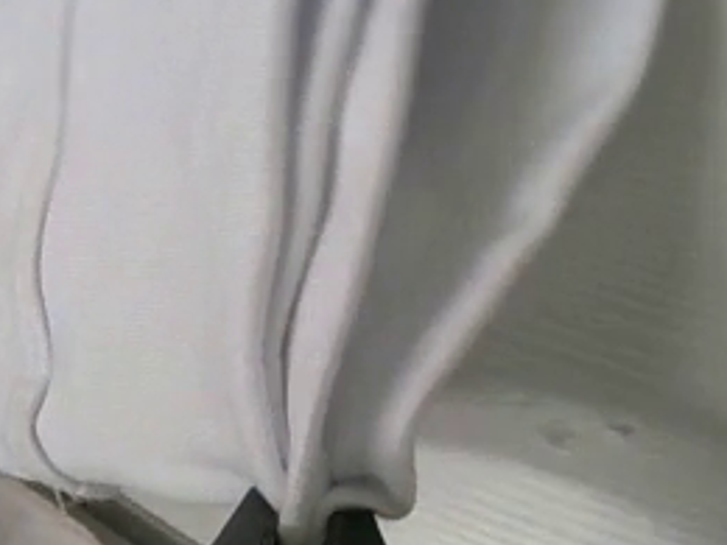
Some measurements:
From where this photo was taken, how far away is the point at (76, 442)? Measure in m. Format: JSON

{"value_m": 0.188}

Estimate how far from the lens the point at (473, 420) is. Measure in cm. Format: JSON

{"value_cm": 21.6}

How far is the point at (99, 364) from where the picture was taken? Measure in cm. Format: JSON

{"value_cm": 18.5}

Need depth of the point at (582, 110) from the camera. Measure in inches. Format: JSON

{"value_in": 6.0}

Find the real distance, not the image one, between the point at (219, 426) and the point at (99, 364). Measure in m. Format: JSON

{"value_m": 0.038}

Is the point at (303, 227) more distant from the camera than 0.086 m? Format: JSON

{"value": true}

